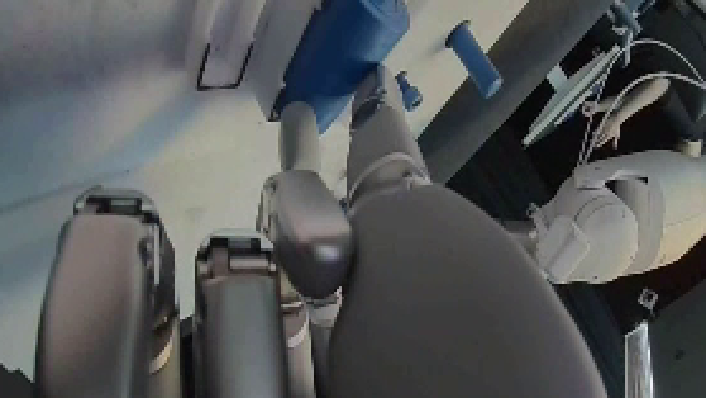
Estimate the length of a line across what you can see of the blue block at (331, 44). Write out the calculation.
True size ≈ 2.9 cm
Endpoints: (306, 29), (376, 70)
Size in the image = √((376 - 306)² + (70 - 29)²) = 81 px
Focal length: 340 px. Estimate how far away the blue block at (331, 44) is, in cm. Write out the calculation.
Distance from the camera = focal length × true size / size in the image = 340 × 2.9 / 81 = 12.2 cm
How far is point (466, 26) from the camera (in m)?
0.214
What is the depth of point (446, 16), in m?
0.199
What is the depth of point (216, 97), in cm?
13.5
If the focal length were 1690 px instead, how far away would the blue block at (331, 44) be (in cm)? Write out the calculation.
Distance from the camera = focal length × true size / size in the image = 1690 × 2.9 / 81 = 60.5 cm
